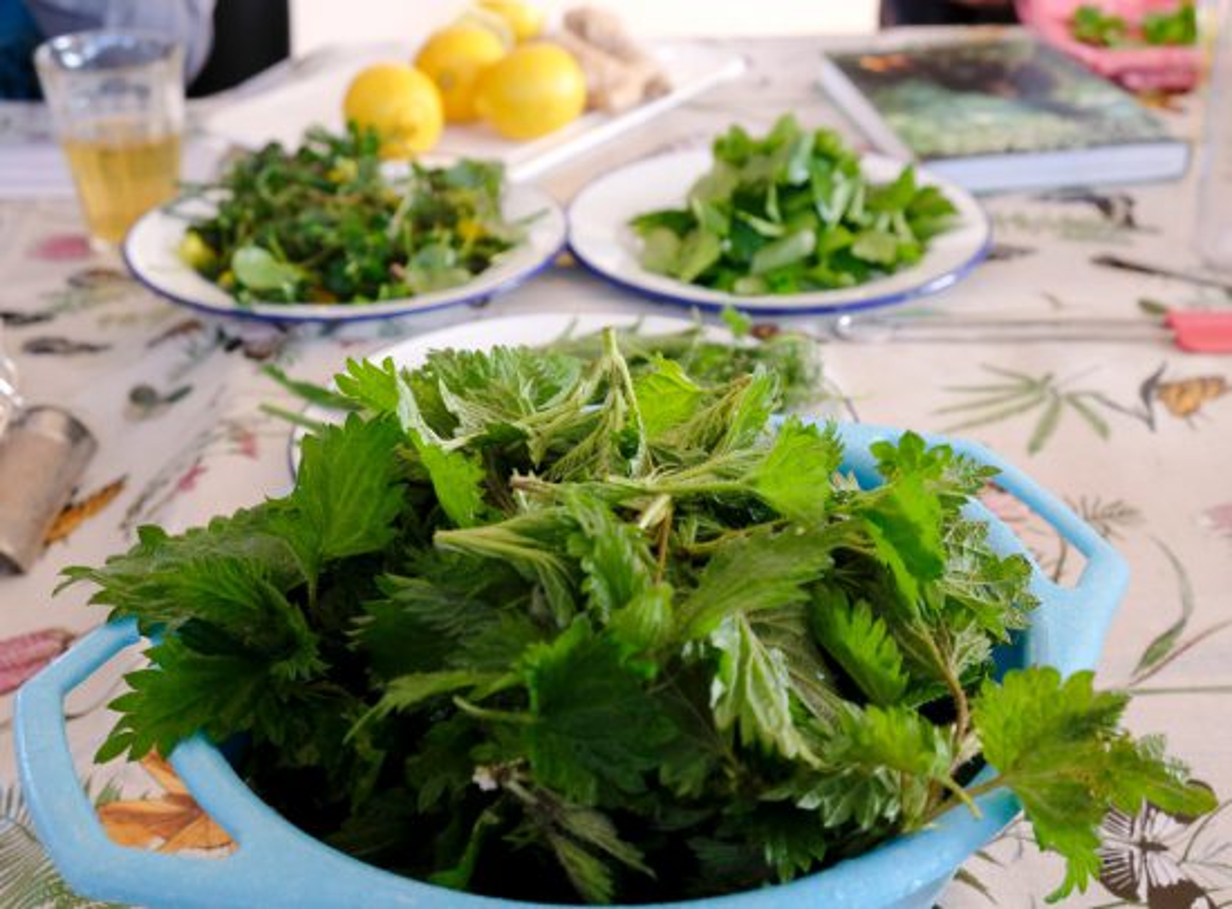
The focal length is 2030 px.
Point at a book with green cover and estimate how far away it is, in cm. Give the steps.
Position in the image: (1002, 113)
Edges: (823, 77), (1186, 153)
Size in pixels = sqrt((1186 - 823)**2 + (153 - 77)**2) = 371 px
Physical size ~ 21.7 cm
Distance = focal length * physical size / size in pixels = 2030 * 21.7 / 371 = 118.7 cm
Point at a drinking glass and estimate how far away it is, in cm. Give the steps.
Position in the image: (115, 122)
Edges: (104, 30), (122, 238)
Size in pixels = sqrt((122 - 104)**2 + (238 - 30)**2) = 209 px
Physical size ~ 11.4 cm
Distance = focal length * physical size / size in pixels = 2030 * 11.4 / 209 = 110.7 cm
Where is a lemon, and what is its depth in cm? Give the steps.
Position in the image: (532, 90)
Edges: (476, 108), (583, 75)
Size in pixels = sqrt((583 - 476)**2 + (108 - 75)**2) = 112 px
Physical size ~ 6.8 cm
Distance = focal length * physical size / size in pixels = 2030 * 6.8 / 112 = 123.2 cm
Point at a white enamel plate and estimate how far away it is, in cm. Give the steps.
Position in the image: (209, 296)
Edges: (133, 274), (558, 251)
Size in pixels = sqrt((558 - 133)**2 + (274 - 251)**2) = 426 px
Physical size ~ 21.6 cm
Distance = focal length * physical size / size in pixels = 2030 * 21.6 / 426 = 102.9 cm
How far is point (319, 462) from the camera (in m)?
0.664
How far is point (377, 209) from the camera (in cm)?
105.9
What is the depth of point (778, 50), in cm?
140.4
